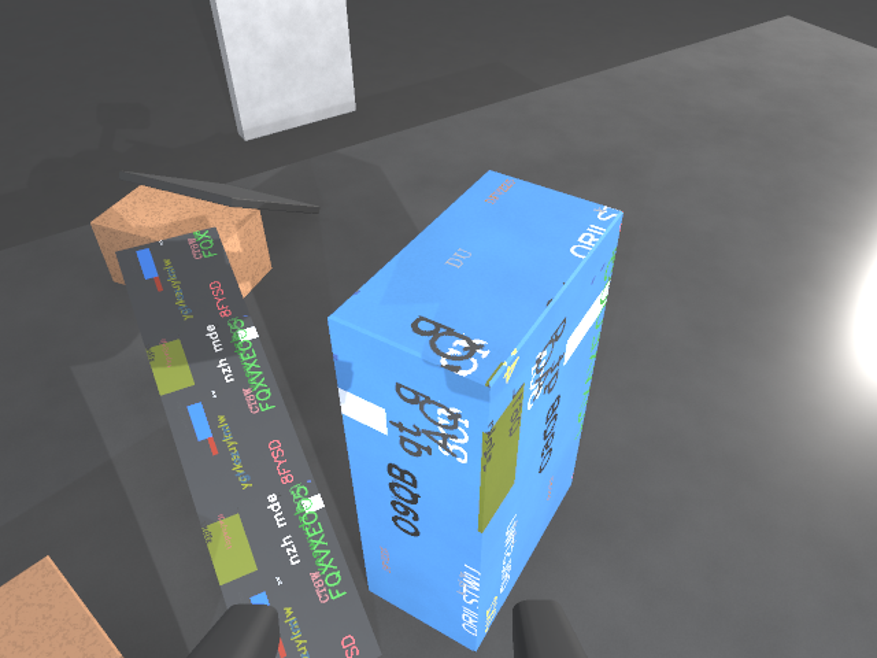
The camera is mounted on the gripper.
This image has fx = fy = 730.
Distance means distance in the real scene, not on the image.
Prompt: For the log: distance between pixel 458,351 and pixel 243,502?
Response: about 0.156 metres

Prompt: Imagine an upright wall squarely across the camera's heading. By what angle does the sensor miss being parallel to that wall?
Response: about 43 degrees

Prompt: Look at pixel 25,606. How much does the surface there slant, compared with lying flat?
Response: about 0 degrees

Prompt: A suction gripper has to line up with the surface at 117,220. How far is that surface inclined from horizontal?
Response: about 0 degrees

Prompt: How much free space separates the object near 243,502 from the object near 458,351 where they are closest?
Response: about 0.005 metres

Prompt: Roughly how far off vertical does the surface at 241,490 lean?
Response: about 70 degrees

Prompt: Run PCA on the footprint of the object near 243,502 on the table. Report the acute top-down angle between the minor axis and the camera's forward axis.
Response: about 64 degrees

